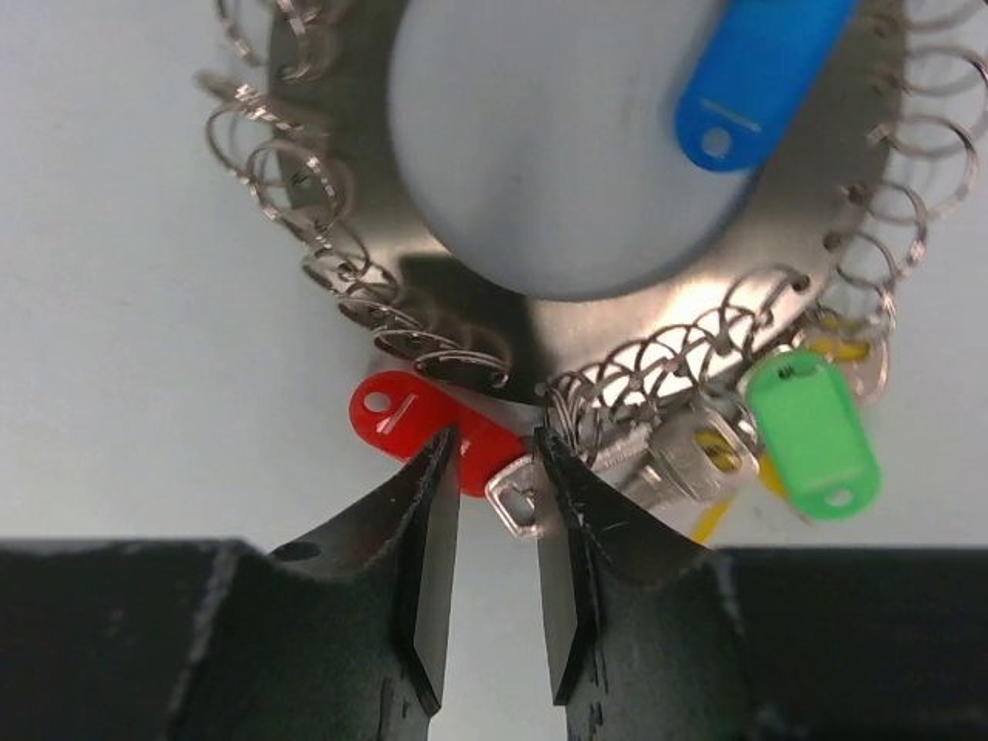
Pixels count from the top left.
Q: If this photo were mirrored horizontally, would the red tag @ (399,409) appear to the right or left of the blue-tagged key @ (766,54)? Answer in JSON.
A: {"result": "right"}
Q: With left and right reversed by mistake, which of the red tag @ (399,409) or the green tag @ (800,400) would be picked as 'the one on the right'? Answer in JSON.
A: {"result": "the red tag"}
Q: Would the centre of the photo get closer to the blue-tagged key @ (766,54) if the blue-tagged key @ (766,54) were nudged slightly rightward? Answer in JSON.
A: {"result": "no"}
